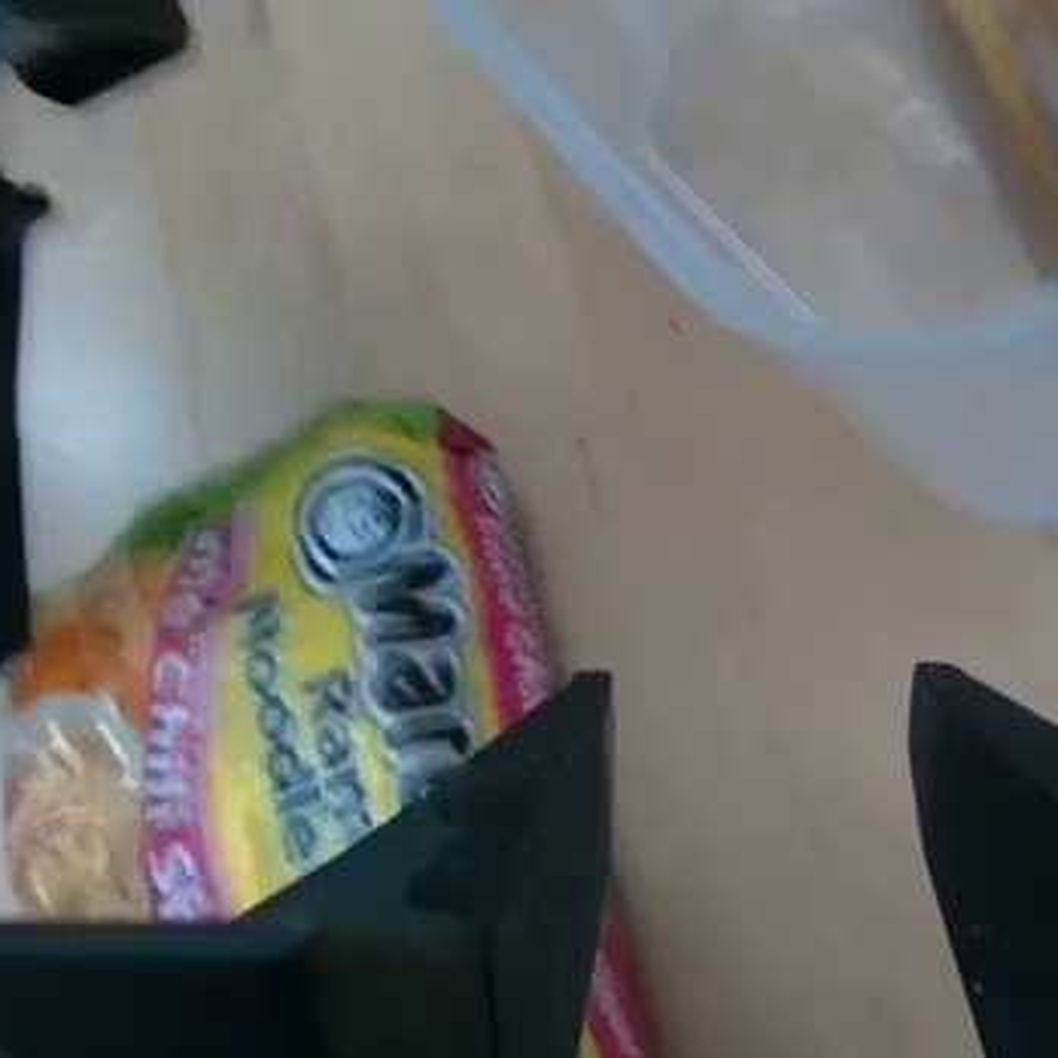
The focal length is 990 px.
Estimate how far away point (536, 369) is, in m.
0.182
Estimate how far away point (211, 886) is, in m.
0.139
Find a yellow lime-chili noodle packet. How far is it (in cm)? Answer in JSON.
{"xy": [281, 664], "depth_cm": 14.2}
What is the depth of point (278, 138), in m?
0.233
